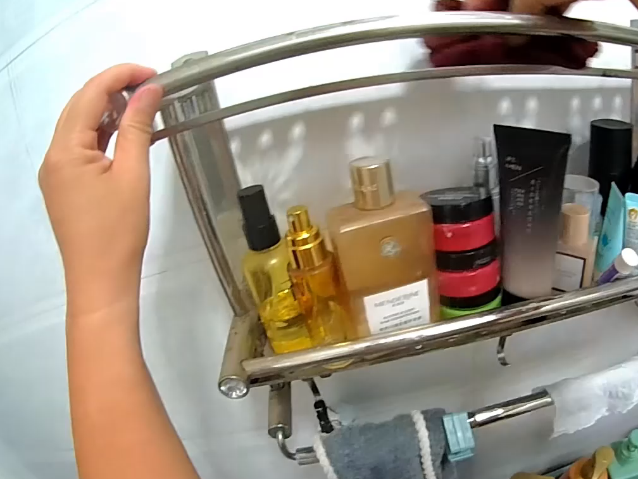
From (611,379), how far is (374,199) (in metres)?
0.320

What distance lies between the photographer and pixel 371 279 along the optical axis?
283 mm

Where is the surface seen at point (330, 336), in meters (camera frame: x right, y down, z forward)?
(0.008, 0.075, 0.298)

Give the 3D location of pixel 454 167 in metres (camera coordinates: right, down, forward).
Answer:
(0.127, -0.073, 0.358)

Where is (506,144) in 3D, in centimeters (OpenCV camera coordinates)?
(13.1, -7.4, 25.4)

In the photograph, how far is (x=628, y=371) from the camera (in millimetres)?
301

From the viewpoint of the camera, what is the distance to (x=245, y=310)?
0.340 meters

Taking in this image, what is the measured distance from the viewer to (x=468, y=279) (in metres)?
0.292

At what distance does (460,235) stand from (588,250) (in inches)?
4.80

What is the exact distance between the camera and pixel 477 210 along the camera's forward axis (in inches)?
10.97

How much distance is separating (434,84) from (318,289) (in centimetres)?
20.8

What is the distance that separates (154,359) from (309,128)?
357 mm

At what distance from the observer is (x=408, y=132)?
0.345 m

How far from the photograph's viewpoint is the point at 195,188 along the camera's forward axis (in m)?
0.286

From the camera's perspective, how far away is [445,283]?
290 mm

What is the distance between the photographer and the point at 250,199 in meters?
0.285
